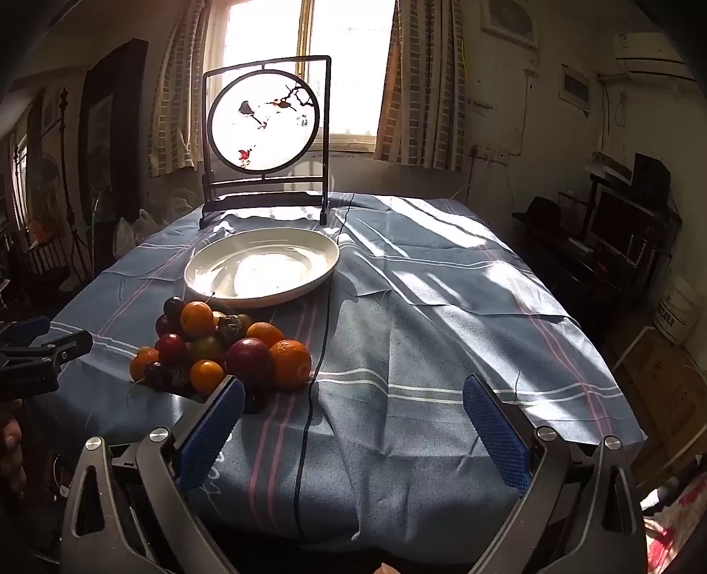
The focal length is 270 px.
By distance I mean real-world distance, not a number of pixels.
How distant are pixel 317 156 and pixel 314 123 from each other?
0.713 metres

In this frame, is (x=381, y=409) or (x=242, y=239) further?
(x=242, y=239)

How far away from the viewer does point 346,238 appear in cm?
53.0

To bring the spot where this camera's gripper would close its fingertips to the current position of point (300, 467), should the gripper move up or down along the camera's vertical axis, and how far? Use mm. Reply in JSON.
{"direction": "down", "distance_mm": 85}

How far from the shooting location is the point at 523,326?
1.068 feet

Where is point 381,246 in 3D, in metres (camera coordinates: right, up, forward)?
(0.051, 0.110, 0.545)

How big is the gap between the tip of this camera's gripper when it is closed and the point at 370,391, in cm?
11.0

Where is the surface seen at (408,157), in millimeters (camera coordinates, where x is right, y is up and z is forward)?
(233, 628, 1060)

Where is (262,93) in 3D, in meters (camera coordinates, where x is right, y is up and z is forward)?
(-0.240, 0.532, 0.520)

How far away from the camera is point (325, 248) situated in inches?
18.25

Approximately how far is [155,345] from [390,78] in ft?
4.252

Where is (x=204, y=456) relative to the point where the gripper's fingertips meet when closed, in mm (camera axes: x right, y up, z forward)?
(-50, -14, -62)

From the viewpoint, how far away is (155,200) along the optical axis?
1255 mm

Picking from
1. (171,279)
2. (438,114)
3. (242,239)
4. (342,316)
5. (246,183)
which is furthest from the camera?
(438,114)

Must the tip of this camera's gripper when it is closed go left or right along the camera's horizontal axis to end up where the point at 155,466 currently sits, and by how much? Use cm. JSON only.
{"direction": "left", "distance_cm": 5.4}

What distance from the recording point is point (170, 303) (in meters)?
0.261

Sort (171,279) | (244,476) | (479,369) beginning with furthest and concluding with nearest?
(171,279)
(479,369)
(244,476)

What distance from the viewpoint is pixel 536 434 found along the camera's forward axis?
62 millimetres

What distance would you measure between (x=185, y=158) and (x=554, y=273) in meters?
1.812

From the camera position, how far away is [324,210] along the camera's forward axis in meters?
0.658

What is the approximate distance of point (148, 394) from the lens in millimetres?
193

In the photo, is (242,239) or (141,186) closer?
(242,239)

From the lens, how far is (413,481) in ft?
0.534

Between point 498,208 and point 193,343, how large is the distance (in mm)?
1517

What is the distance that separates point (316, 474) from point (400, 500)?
6.3 centimetres

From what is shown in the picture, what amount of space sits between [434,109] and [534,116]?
2.148ft

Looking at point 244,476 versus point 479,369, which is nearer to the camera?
point 244,476
